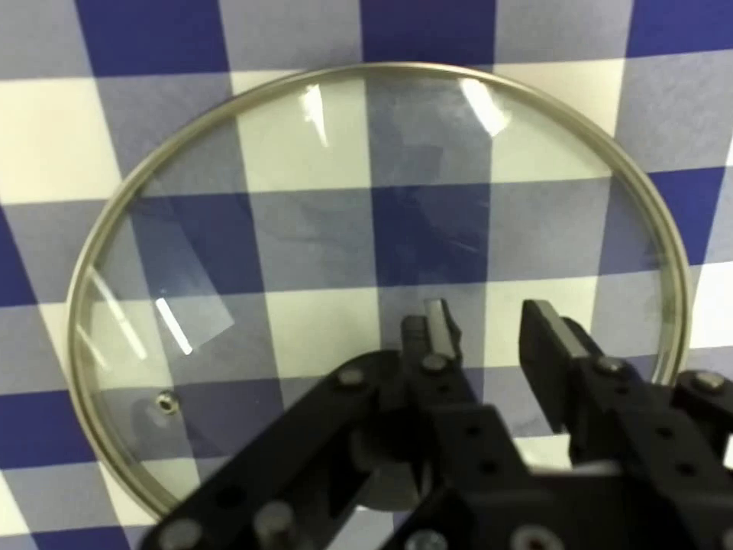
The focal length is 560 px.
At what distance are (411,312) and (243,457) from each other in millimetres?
142

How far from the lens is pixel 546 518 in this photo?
75 millimetres

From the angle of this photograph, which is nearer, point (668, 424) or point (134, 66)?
point (668, 424)

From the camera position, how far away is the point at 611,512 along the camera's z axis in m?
0.087

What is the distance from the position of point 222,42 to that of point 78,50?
0.047 m

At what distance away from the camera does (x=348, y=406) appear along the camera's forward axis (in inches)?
4.35

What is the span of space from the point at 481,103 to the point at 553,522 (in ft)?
0.501

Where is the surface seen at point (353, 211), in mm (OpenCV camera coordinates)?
(-5, -24, 211)

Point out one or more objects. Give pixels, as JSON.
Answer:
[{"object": "glass lid", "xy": [321, 237]}]

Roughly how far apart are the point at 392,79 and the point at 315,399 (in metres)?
0.121

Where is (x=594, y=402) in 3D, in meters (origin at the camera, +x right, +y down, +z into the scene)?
(0.049, 0.027, 0.120)

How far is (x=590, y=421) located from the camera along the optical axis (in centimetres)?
12.5

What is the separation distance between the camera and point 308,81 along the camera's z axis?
18.8 cm

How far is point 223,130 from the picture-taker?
196 millimetres

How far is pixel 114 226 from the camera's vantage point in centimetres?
20.9

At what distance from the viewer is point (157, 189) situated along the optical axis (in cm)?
20.4

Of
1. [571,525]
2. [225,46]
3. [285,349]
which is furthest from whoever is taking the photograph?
[285,349]

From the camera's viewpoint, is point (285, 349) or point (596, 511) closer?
point (596, 511)
